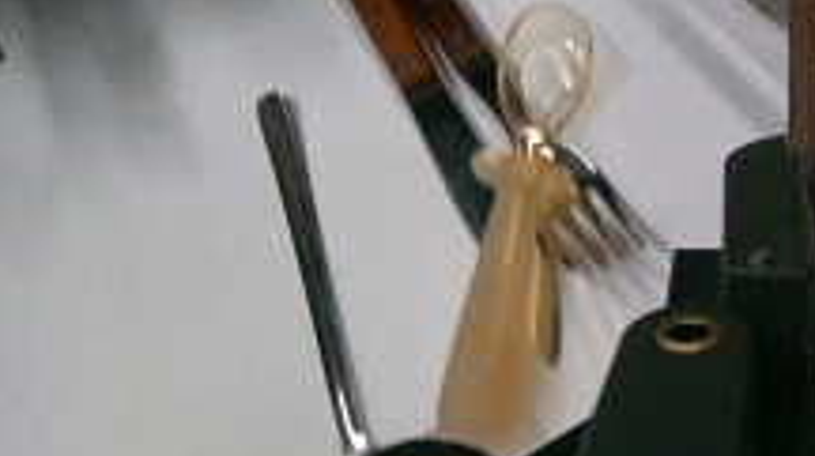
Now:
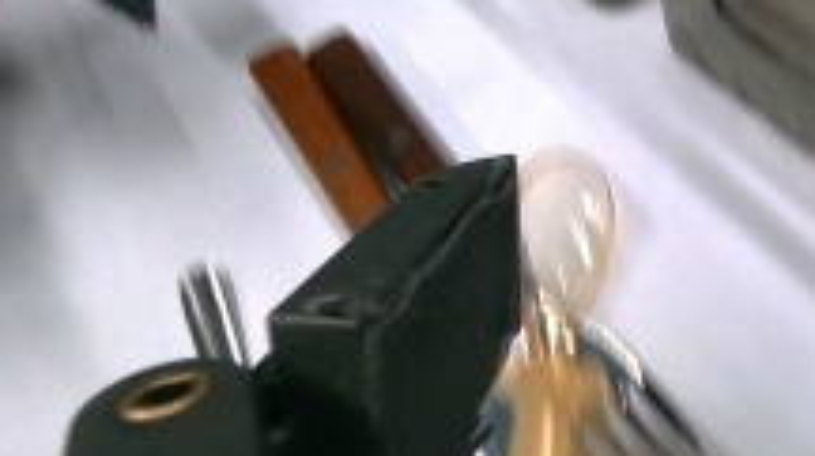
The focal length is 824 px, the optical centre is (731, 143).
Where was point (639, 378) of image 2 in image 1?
[594, 178]
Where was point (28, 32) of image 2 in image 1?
out of view
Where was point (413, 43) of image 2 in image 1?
out of view
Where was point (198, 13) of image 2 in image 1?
out of view
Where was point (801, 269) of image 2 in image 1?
[743, 104]
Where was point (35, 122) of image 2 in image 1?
out of view
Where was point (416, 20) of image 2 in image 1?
out of view
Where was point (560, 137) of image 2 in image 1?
out of view
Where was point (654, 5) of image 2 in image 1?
out of view
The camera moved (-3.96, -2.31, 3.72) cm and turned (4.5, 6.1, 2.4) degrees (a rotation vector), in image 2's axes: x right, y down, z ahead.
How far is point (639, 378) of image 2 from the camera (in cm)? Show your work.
Match in image 1: (594, 178)
Lens distortion: small
Without the rotation = (594, 178) rotated by (-4.5, -6.1, -2.4) degrees = (504, 253)
Disparity in x = 504 - 639 = -135 px
Pixels from centre = 504 - 731 = -227 px
Depth = (focal length · move right - pixels from centre · move ahead) / disparity = (824 · (-3.96) - (-227) · 3.72) / (-135) = (-3263.04 - (-844.44)) / (-135) = -2418.6 / (-135) = 17.9 cm
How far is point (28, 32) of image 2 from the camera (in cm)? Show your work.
Match in image 1: out of view, so can't triangulate
Estimated depth ≈ 29.9 cm
